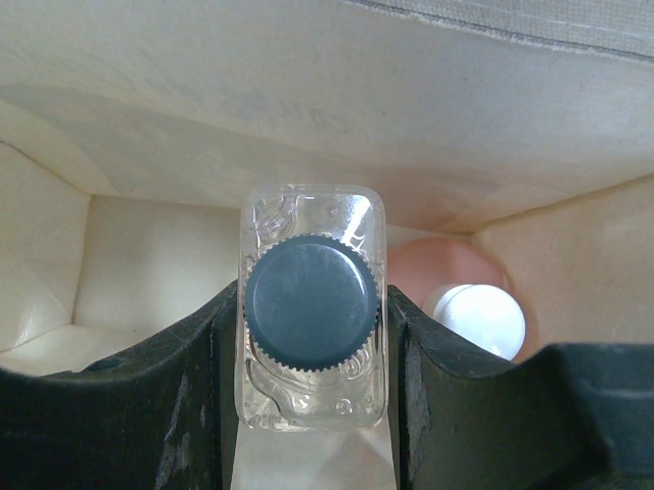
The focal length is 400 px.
front-most of the spot at pixel 362,29, the spot at pixel 467,417: the spot at pixel 467,417
farther from camera (the spot at pixel 103,29 vs the spot at pixel 171,90): the spot at pixel 171,90
the spot at pixel 114,304 z distance from camera: 312 millimetres
closer to camera (the spot at pixel 308,44 vs the spot at pixel 34,292): the spot at pixel 308,44
